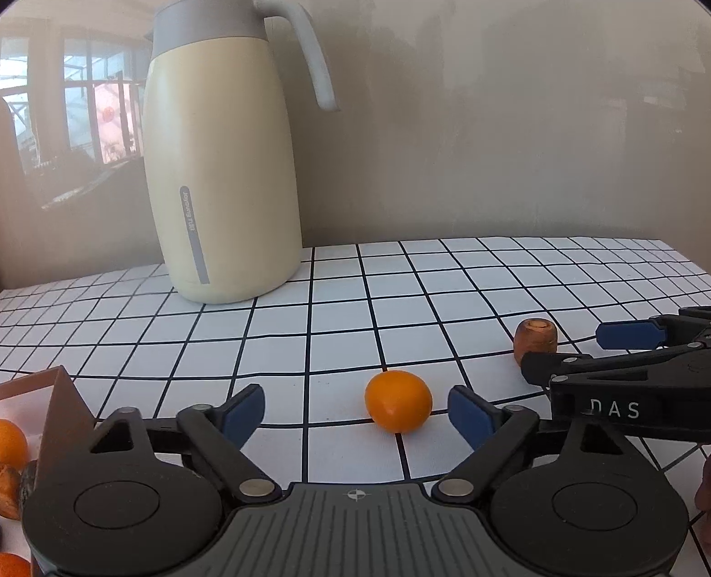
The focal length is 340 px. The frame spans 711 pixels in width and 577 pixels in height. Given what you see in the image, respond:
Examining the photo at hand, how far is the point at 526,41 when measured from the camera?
29.0cm

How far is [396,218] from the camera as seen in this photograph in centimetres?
39.2

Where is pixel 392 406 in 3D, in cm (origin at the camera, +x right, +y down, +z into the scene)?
(1.7, 5.4, 15.0)

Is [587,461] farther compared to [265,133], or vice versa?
[265,133]

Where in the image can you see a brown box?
(62, 417)

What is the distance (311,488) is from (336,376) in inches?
5.58

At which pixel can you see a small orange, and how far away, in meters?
(398, 407), 0.150 meters

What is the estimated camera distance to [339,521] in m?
0.050

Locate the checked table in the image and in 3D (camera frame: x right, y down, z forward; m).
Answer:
(339, 313), at (-0.012, 0.019, 0.258)

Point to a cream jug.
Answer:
(221, 176)

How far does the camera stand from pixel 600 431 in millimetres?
70

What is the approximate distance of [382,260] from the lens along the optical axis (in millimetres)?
332

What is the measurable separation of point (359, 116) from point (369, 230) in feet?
0.438

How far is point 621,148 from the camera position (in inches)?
13.87

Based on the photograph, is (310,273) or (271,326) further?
(310,273)

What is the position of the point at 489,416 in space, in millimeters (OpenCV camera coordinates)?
(43, 40, 97)

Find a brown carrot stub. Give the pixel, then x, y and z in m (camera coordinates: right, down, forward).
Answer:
(536, 339), at (0.106, 0.029, 0.178)

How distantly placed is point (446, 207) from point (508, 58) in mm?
208

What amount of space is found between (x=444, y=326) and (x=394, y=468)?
0.121 m

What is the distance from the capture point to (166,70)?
0.187 m

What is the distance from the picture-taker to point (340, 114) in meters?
0.332

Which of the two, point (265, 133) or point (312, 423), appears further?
point (265, 133)
